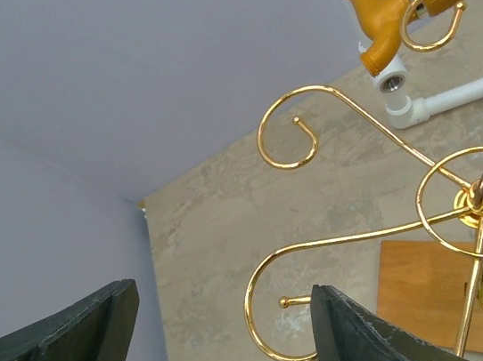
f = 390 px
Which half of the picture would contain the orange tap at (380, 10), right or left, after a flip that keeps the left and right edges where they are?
right
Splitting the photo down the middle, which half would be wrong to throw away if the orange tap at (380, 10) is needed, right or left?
right
